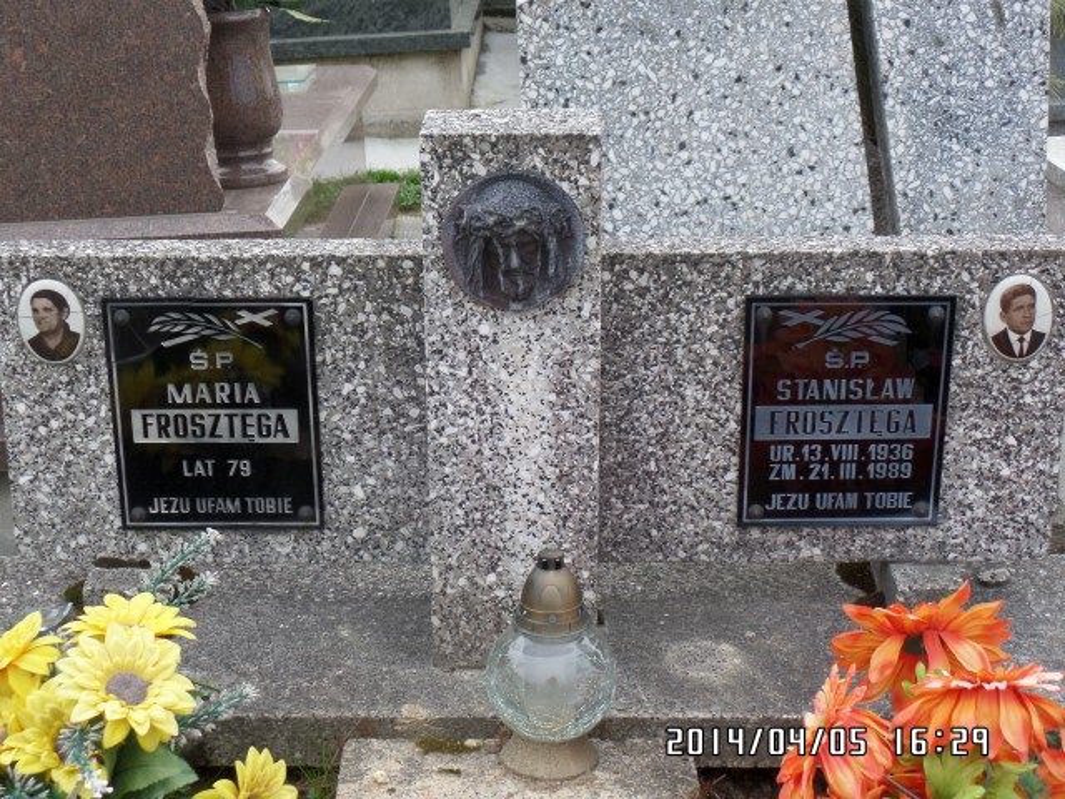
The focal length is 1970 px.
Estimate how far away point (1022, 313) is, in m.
2.310
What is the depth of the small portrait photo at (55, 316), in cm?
230.6
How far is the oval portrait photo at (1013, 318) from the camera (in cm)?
231.5
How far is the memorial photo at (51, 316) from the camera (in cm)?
230.6
